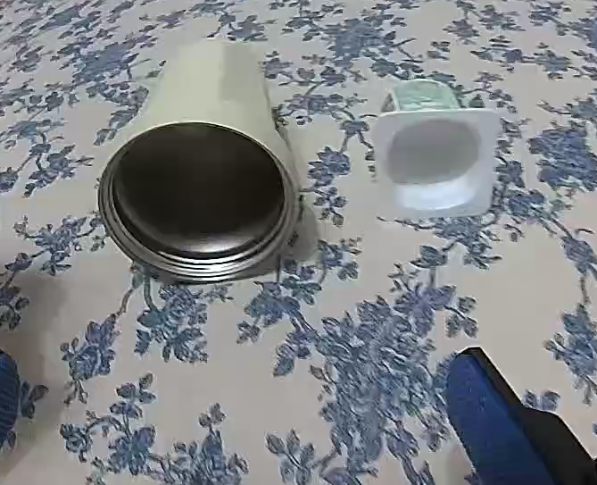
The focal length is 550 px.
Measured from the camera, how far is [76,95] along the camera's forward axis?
1.374 feet

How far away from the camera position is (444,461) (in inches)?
7.87

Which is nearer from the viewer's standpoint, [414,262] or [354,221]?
[414,262]

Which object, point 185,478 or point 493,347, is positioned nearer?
point 185,478

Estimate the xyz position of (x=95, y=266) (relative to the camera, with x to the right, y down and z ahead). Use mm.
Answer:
(-111, 14, 287)

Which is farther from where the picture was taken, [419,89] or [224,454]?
[419,89]

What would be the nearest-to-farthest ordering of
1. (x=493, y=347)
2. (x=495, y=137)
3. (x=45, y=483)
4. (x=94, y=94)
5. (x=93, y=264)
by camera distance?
1. (x=45, y=483)
2. (x=493, y=347)
3. (x=495, y=137)
4. (x=93, y=264)
5. (x=94, y=94)

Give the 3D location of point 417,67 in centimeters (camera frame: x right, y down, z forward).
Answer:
(9.3, -13.1, 39.8)

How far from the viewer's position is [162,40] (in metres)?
0.48

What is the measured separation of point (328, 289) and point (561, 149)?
18.2 centimetres

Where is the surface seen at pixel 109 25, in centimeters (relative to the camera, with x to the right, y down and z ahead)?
(-19.7, -22.9, 52.3)

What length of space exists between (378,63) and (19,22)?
0.47 metres

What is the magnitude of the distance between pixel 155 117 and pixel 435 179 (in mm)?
144

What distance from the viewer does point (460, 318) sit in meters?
0.24

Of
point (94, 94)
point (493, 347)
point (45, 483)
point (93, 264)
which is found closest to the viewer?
point (45, 483)

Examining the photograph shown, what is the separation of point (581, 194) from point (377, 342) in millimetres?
156

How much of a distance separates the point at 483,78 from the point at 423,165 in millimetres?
155

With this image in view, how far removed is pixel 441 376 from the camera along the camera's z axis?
22.6cm

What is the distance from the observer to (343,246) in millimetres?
283

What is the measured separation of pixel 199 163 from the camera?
268 mm

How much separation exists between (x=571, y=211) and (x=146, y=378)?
239 mm

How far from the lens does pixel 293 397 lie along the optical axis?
0.742ft

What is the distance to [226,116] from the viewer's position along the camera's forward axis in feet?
0.73
